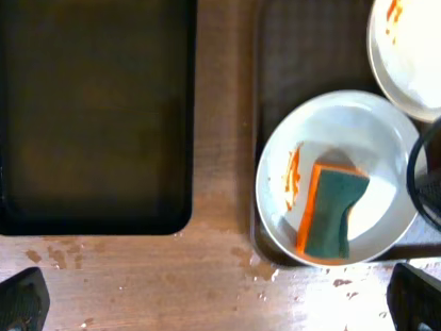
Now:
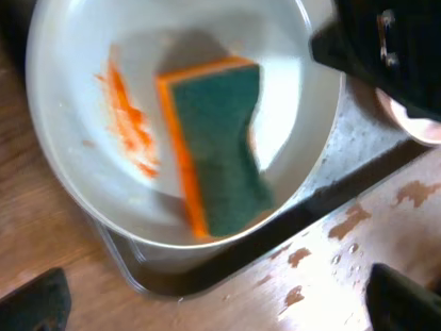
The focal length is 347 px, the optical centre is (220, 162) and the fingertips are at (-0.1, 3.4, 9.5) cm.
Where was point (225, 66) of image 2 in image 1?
[350, 172]
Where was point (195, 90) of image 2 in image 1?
[330, 177]
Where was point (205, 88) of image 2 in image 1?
[335, 178]
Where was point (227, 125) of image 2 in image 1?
[340, 201]
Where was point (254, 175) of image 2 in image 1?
[343, 235]
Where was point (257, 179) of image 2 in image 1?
[344, 238]
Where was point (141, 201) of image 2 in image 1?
[276, 217]
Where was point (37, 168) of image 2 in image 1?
[233, 172]
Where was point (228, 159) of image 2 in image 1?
[333, 218]
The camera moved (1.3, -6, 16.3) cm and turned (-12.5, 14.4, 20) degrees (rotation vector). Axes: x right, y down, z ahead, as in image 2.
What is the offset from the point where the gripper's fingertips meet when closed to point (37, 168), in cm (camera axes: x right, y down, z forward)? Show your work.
Match in image 1: (233, 172)
Lens distortion: small
With the camera's turn undone = (233, 172) rotated by (12.5, -14.4, -20) degrees = (135, 106)
Shift in x = 135 - 37 = 98 px
Pixels from centre = 135 - 220 = -85 px
Depth = (focal length * move right - pixels from centre * move ahead) / shift = (347 * 1.3 - (-85) * 16.3) / 98 = (451.1 - (-1385.5)) / 98 = 1836.6 / 98 = 18.7 cm
Right of the camera = (x - centre x) * depth / focal length = (37 - 220) * 18.7 / 347 = -9.9 cm
Down from the camera = (y - centre y) * depth / focal length = (168 - 162) * 18.7 / 347 = 0.3 cm
From the fingertips = (right, down, depth) - fingertips = (-9.9, 0.3, 18.7) - (-0.1, 3.4, 9.5) = (-9.8, -3.1, 9.2) cm
Would closing now pinch that exact spot? no
